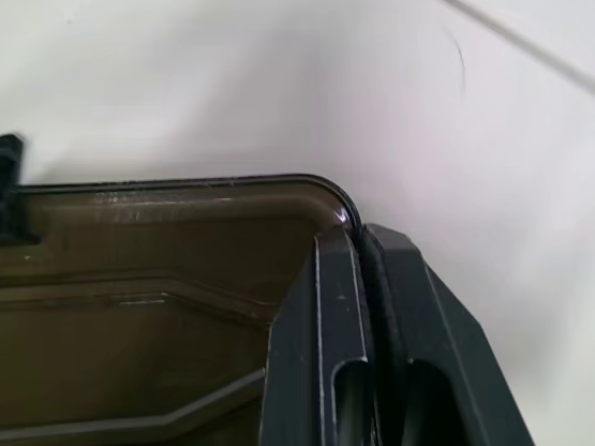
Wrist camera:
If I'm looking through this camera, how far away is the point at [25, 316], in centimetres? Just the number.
10.1
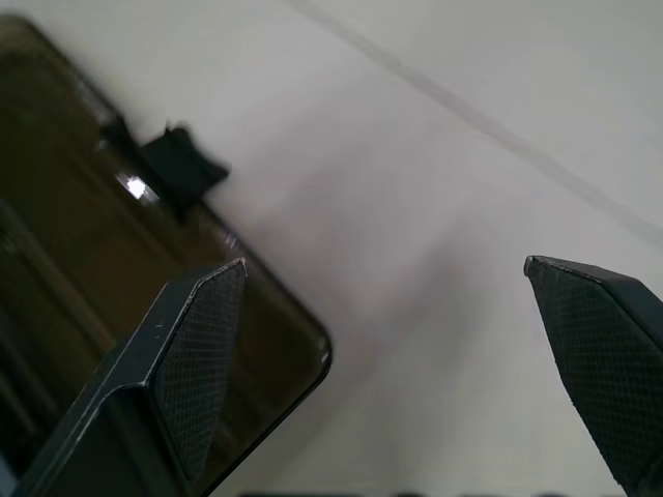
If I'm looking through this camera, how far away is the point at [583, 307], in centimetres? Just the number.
7.9
